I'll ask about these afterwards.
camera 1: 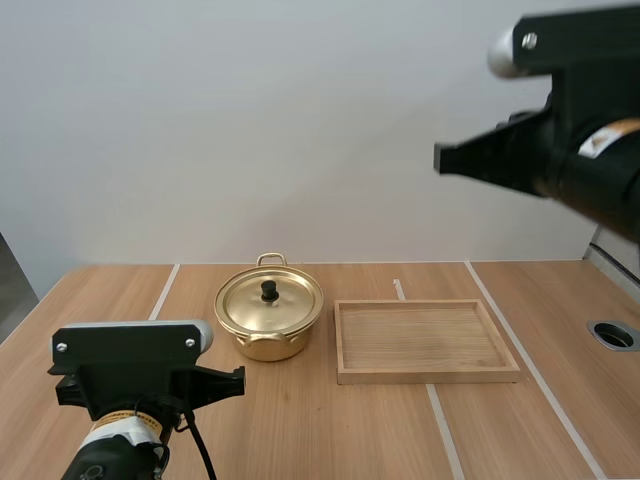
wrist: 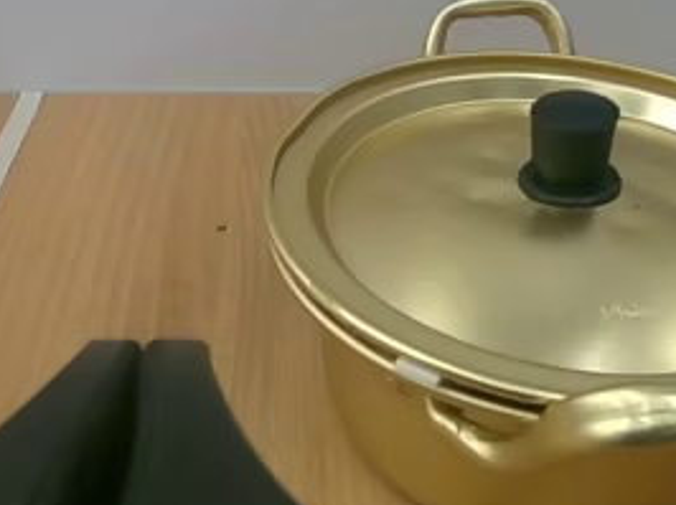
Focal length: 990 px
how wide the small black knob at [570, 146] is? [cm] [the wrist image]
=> From the image, the width of the small black knob at [570, 146] is estimated at 2.0 cm.
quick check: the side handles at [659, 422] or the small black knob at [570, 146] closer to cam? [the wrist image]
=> Of the small black knob at [570, 146] and the side handles at [659, 422], the one nearer the lens is the side handles.
